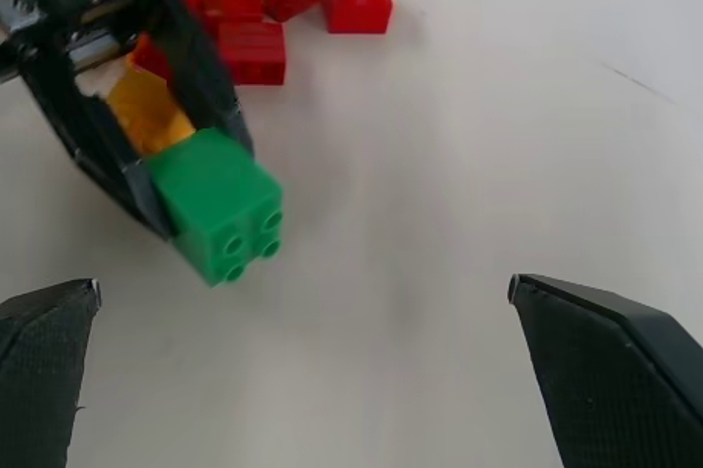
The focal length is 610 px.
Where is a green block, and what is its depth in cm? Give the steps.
Pixel: (222, 201)
Edge pixels: (189, 140), (251, 261)
Span in the image = √((251 − 189)² + (261 − 140)²) = 136 px
Real span ≈ 4.6 cm
Depth = focal length × real span ÷ span in the image = 610 × 4.6 ÷ 136 = 20.6 cm
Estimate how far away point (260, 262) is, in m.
0.227
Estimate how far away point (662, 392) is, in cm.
6.5
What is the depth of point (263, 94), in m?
0.269
